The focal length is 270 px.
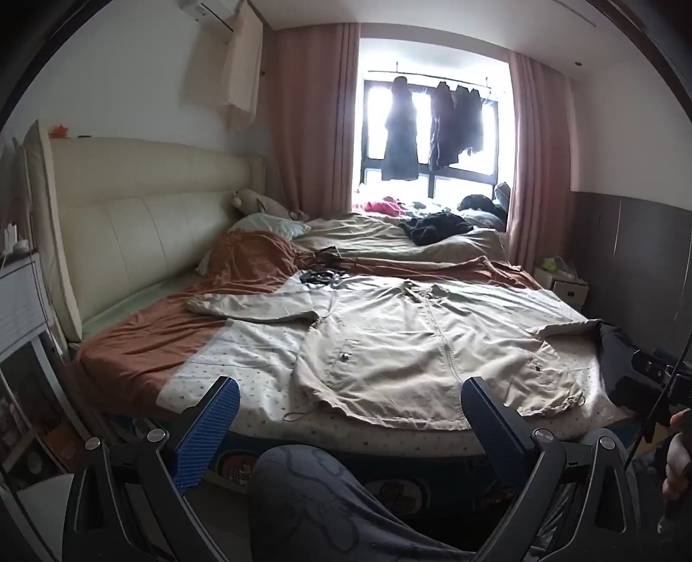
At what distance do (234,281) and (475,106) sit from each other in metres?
2.356

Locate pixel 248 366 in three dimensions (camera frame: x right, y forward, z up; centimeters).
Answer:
(-20.0, 49.9, -13.2)

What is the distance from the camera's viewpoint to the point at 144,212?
2.581ft

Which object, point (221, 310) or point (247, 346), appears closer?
point (247, 346)

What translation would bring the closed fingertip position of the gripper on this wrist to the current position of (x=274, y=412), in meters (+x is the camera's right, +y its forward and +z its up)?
(-0.116, 0.257, -0.142)

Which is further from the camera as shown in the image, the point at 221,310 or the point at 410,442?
the point at 221,310

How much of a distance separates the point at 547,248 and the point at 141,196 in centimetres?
257.3

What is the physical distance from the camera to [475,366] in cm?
51.5

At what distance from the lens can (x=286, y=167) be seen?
5.790 feet

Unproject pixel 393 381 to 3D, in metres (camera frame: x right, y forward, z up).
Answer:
(0.086, 0.473, -0.148)

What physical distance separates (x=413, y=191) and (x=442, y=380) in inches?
100.49

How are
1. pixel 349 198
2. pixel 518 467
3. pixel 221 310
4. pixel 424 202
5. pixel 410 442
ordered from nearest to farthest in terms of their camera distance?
1. pixel 518 467
2. pixel 410 442
3. pixel 221 310
4. pixel 349 198
5. pixel 424 202

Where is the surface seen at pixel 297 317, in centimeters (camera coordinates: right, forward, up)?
(-13.1, 70.0, -4.4)

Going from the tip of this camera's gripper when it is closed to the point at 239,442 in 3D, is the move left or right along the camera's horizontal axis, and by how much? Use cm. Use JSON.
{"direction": "left", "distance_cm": 19.3}

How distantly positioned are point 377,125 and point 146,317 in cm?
278.6

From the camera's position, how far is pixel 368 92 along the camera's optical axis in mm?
2252

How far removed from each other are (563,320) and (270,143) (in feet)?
7.035

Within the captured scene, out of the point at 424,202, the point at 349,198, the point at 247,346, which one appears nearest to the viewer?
the point at 247,346

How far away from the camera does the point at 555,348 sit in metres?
0.583

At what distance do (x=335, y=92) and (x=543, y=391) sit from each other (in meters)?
2.073

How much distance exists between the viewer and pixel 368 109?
2.344 m

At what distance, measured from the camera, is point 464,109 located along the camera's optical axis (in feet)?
5.593

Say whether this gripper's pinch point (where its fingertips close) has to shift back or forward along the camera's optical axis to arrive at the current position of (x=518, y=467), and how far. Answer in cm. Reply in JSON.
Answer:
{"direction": "back", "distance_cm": 7.1}

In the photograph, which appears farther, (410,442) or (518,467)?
(410,442)

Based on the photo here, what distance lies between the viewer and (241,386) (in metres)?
0.430

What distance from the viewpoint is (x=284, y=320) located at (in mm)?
698

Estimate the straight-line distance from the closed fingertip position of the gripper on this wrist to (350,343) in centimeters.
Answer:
46.7
